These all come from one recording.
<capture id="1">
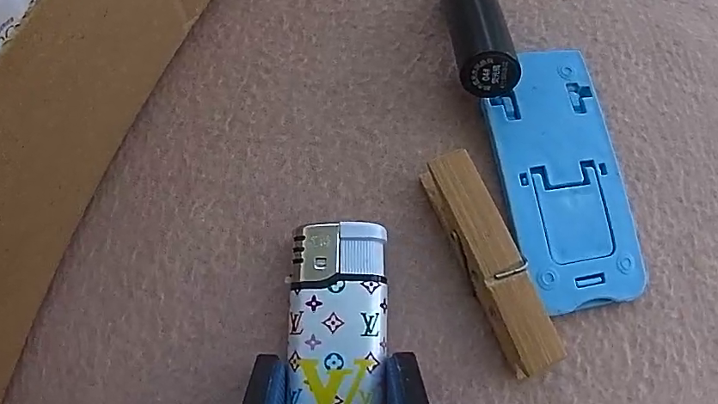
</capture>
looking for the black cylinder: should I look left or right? right
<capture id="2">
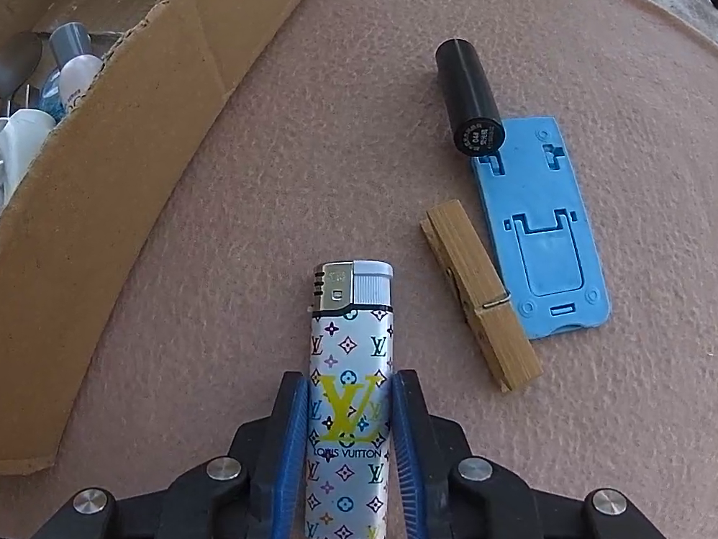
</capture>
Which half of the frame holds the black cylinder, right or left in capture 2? right
